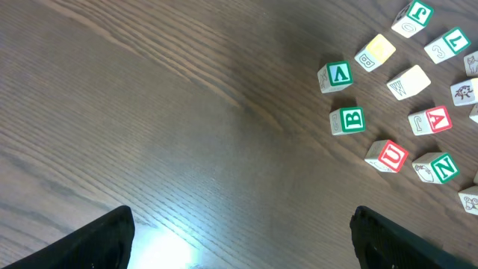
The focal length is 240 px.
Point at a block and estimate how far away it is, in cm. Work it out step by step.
Location: (379, 49)
Endpoints: (366, 45), (384, 62)
Size in pixels = sqrt((384 - 366)^2 + (62 - 45)^2) = 25 px
Physical size ≈ 3.1 cm
Depth = focal length * physical size / size in pixels = 240 * 3.1 / 25 = 29.8 cm
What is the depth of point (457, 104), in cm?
33.5
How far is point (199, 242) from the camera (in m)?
0.299
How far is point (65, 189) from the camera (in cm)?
29.7
